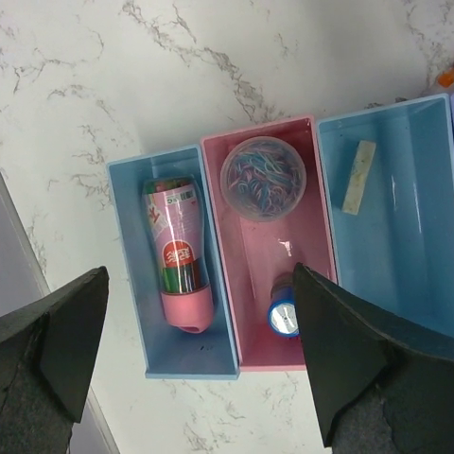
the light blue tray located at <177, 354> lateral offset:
0.020 m to the left
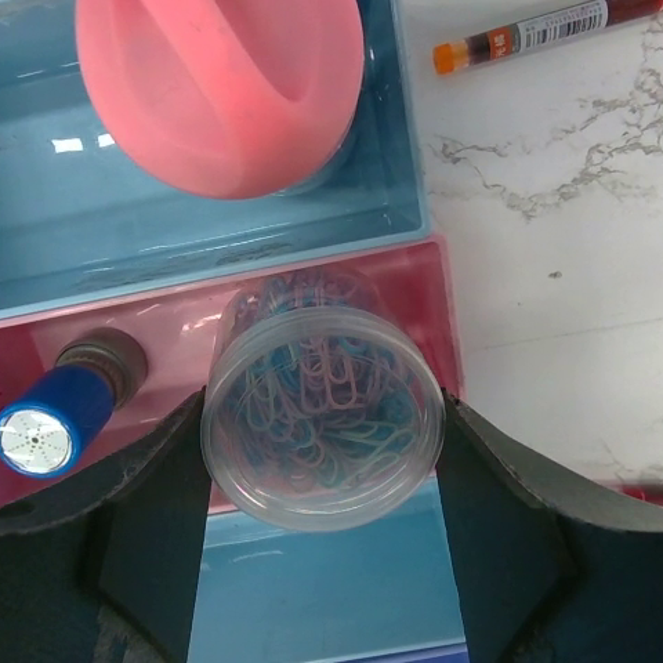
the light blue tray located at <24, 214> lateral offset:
0.115 m to the left
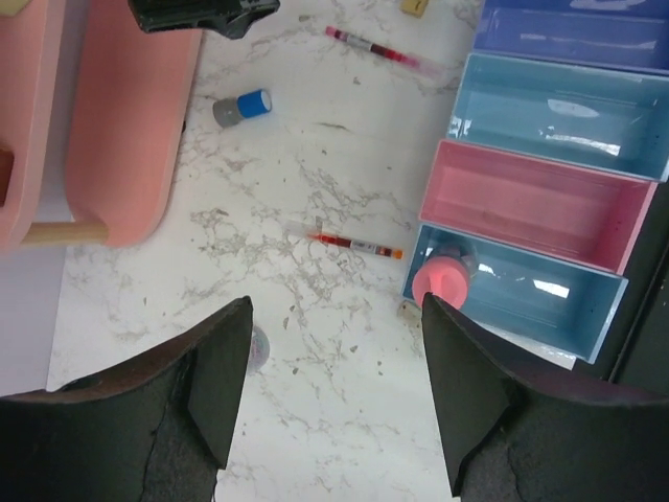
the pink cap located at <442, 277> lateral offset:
0.078 m to the right
